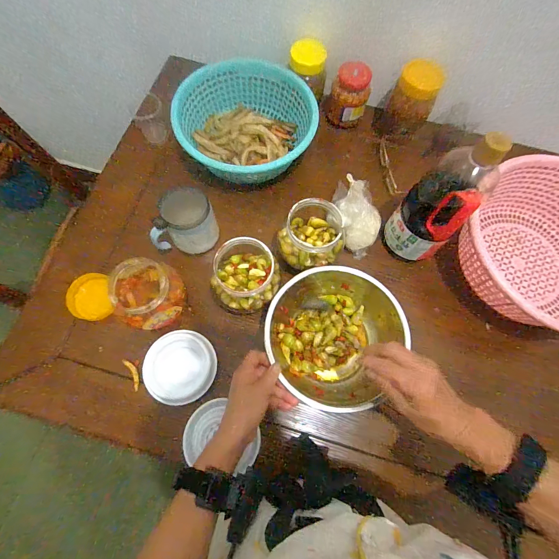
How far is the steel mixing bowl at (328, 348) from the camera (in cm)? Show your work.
Endpoints: (263, 338), (411, 338)
True size ≈ 23.9 cm
Size in the image = 411 - 263 = 148 px
Focal length ≈ 310 px
Depth = focal length × true size / size in the image = 310 × 23.9 / 148 = 50.1 cm
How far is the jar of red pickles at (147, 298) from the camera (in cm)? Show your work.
Endpoints: (109, 294), (185, 294)
True size ≈ 11.5 cm
Size in the image = 185 - 109 = 76 px
Depth = focal length × true size / size in the image = 310 × 11.5 / 76 = 46.9 cm
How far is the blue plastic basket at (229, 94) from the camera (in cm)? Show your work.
Endpoints: (170, 121), (319, 121)
True size ≈ 29.8 cm
Size in the image = 319 - 170 = 149 px
Depth = focal length × true size / size in the image = 310 × 29.8 / 149 = 62.0 cm
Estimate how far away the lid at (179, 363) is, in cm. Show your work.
Endpoints: (179, 330), (179, 406)
True size ≈ 12.0 cm
Size in the image = 406 - 330 = 76 px
Depth = focal length × true size / size in the image = 310 × 12.0 / 76 = 48.9 cm
